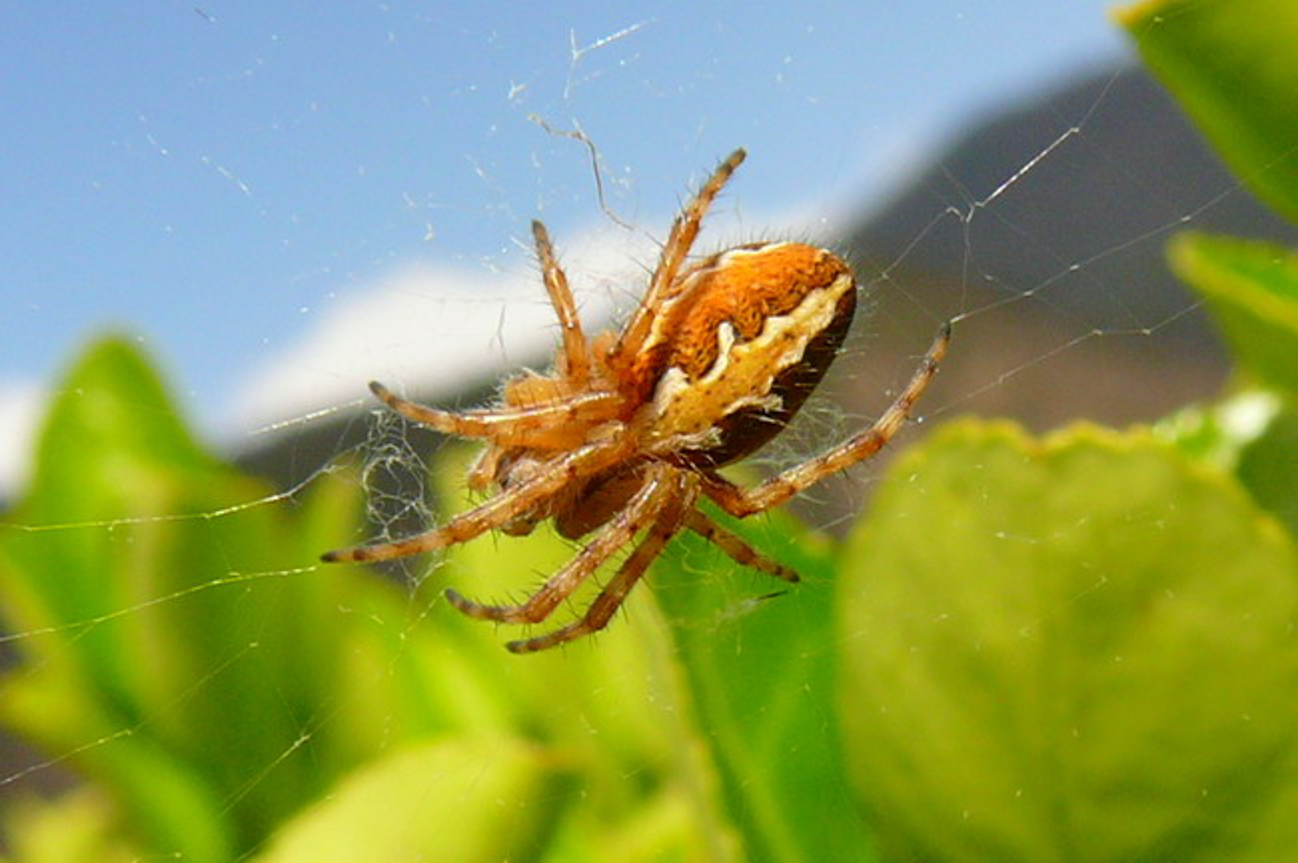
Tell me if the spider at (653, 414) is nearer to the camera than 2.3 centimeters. No
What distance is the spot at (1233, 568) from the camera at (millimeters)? 38 millimeters
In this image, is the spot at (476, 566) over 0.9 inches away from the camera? Yes
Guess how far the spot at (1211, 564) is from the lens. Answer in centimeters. 3.8 centimeters
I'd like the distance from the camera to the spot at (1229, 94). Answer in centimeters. 4.2 centimeters
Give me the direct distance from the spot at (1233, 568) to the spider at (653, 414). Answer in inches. 0.6 inches
